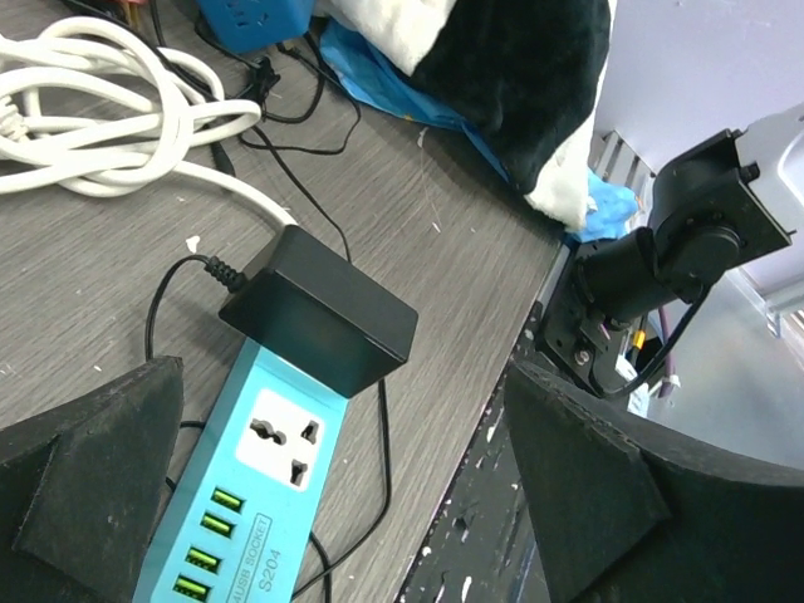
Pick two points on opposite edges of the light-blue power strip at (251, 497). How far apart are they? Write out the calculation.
Physical span ≈ 5.4 cm
Endpoints: (186, 468), (311, 524)
Apparent span = sqrt((311 - 186)^2 + (524 - 468)^2) = 137 px
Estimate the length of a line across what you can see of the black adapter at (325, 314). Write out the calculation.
Physical span ≈ 5.0 cm
Endpoints: (292, 363), (357, 269)
Apparent span = sqrt((357 - 292)^2 + (363 - 269)^2) = 114 px
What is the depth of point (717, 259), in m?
0.347
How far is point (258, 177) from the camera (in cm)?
32.5
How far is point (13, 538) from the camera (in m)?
0.074
